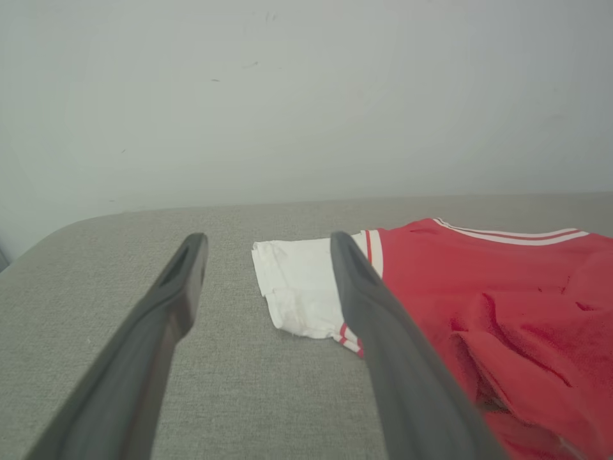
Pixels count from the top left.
> Can you estimate how far pixel x=18, y=53 is from pixel x=186, y=418?
Options: 686 mm | 352 mm
686 mm
> Is it pixel x=186, y=418 or pixel x=545, y=145 that's farther from the camera?
Options: pixel x=186, y=418 | pixel x=545, y=145
pixel x=545, y=145
> Compute the depth of pixel x=361, y=82 in camera coordinates.
Options: 3001 mm | 555 mm | 1710 mm | 975 mm
555 mm
